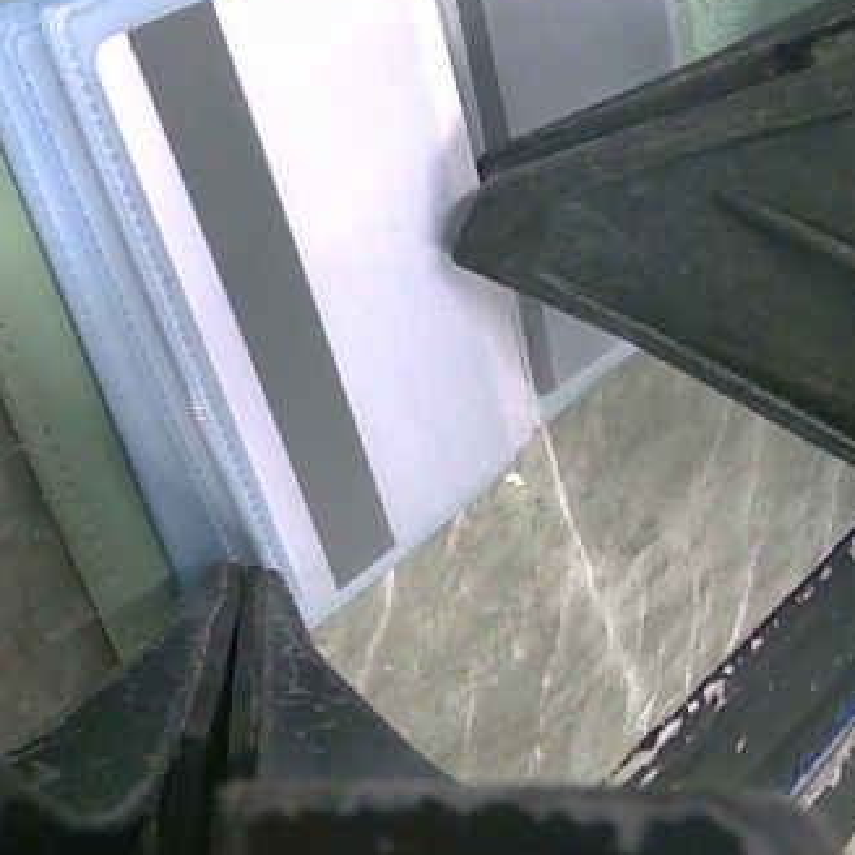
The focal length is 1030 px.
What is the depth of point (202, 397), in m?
0.14
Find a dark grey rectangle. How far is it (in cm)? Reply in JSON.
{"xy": [181, 50], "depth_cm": 12.7}
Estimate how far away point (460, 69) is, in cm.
15.9
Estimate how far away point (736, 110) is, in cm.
12.8
